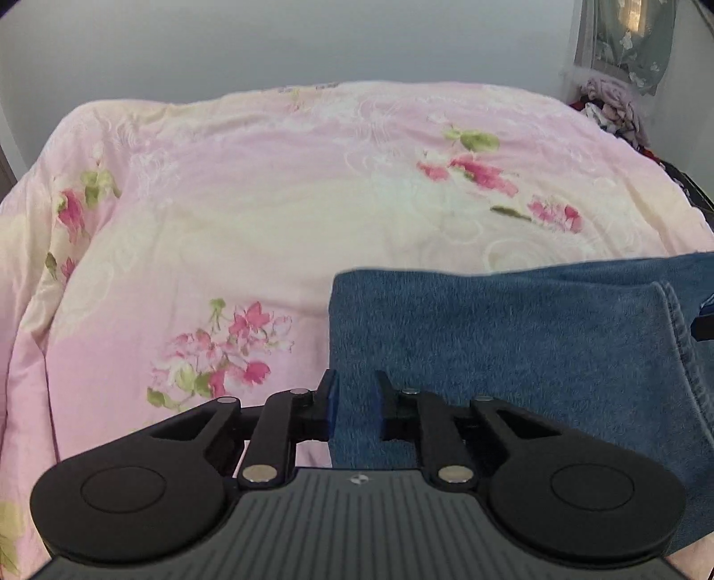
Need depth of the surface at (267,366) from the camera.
Approx. 224 mm.
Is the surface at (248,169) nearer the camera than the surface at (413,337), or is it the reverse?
The surface at (413,337).
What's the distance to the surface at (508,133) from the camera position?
Approx. 423 mm.
